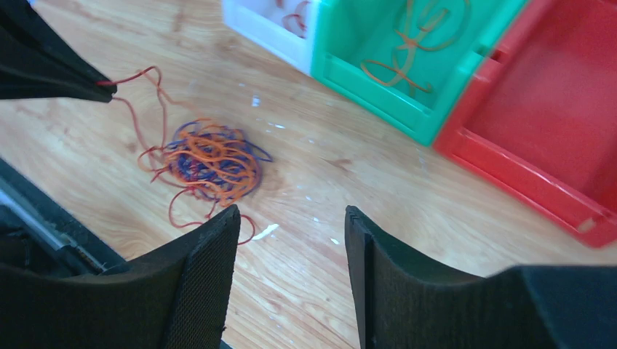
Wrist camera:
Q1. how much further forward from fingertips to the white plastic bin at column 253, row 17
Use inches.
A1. 8.8 inches

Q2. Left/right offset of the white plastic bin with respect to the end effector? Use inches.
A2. 1.8 inches left

